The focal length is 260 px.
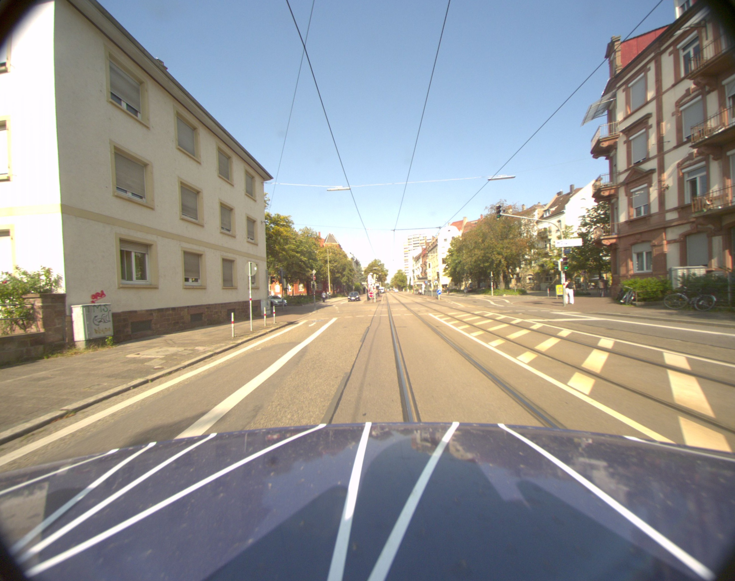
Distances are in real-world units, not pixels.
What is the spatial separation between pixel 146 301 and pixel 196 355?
4134 mm

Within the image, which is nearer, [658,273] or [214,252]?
[214,252]

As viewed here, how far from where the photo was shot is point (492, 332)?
902 cm

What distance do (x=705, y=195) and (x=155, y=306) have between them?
27067 mm

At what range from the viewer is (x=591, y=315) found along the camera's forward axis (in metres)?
12.6

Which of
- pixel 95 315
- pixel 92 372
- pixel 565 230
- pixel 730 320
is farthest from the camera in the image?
pixel 565 230

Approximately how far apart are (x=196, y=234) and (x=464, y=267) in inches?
1662

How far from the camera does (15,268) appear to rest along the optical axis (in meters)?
7.01

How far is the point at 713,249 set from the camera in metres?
13.6

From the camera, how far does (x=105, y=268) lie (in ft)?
26.5

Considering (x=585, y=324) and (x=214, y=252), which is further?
(x=214, y=252)

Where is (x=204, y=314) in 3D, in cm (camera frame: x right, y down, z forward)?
(-783, 98, 1224)

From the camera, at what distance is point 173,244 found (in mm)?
10681

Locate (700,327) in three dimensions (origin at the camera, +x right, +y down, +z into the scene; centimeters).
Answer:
(1063, 109, 827)

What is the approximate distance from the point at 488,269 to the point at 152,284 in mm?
37363

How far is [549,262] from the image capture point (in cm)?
4757

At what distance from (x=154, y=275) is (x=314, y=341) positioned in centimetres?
677

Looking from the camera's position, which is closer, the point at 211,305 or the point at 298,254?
the point at 211,305

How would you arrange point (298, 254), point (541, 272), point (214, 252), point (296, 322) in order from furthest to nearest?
point (541, 272), point (298, 254), point (296, 322), point (214, 252)

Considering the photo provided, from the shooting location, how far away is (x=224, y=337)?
1012 cm

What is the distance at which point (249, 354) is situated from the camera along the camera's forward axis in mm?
7688

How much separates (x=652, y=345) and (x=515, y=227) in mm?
33757

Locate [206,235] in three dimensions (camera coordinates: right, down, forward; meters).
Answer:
(-8.00, -2.85, 12.71)
